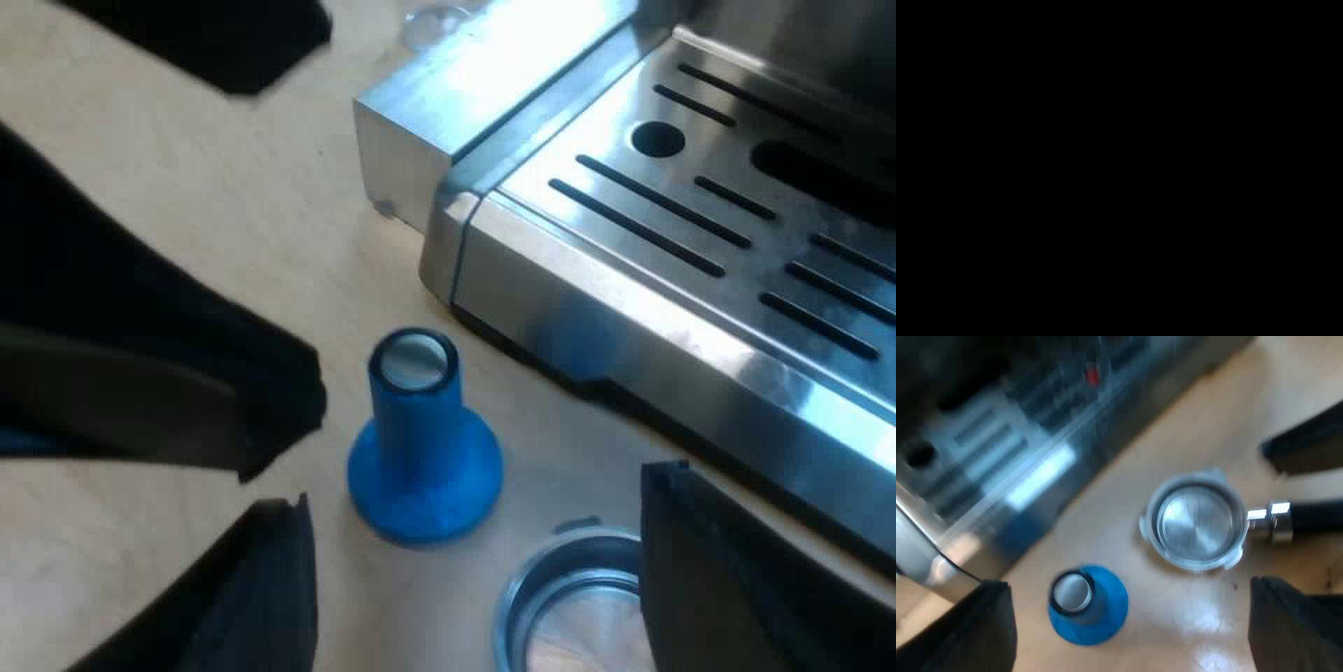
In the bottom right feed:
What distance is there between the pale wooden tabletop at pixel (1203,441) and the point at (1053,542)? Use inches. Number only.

5.2

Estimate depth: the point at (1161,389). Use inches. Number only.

11.1

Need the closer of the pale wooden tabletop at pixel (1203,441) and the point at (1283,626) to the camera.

point at (1283,626)

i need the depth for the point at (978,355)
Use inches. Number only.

11.3

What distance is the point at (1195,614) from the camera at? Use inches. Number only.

10.7

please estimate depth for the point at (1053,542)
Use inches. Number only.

11.6

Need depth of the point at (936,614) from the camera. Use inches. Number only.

11.1

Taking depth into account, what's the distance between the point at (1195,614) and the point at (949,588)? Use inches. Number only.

5.9

